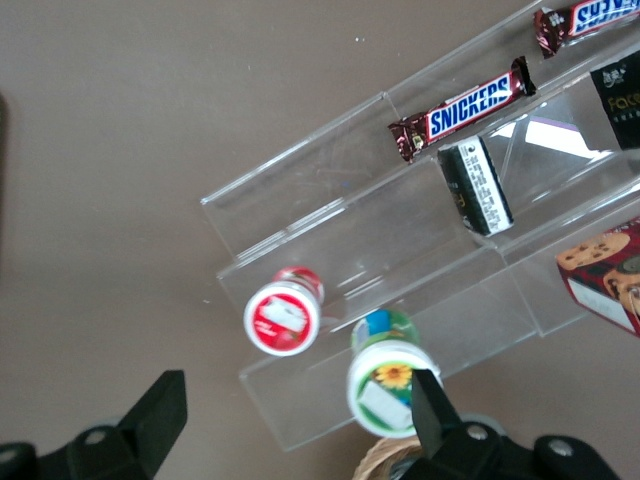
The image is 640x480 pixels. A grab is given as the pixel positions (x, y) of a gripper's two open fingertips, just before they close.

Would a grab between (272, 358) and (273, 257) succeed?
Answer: Yes

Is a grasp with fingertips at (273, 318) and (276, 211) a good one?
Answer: No

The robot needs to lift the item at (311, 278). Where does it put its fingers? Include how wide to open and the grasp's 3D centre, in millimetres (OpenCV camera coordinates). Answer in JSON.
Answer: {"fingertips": [[246, 286], [329, 331]], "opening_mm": 77, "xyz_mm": [-30, 56, 315]}

